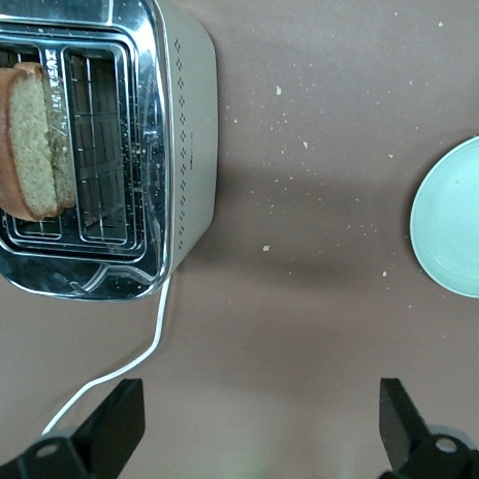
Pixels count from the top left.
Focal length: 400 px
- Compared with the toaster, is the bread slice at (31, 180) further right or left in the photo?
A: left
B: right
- A
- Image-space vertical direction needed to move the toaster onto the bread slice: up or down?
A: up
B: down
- B
